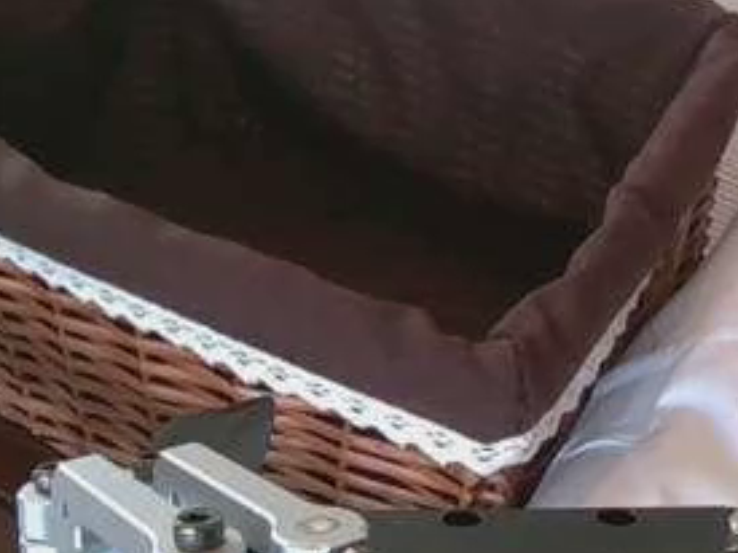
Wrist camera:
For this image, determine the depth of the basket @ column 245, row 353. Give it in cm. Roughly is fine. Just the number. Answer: 39
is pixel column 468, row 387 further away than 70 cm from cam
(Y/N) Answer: N
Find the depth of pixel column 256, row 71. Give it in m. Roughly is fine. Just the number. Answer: 0.69
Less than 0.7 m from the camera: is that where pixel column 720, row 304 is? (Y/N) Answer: Y
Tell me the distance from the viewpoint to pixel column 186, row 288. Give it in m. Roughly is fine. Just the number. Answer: 0.38
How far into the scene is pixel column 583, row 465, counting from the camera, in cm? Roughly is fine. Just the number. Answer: 37
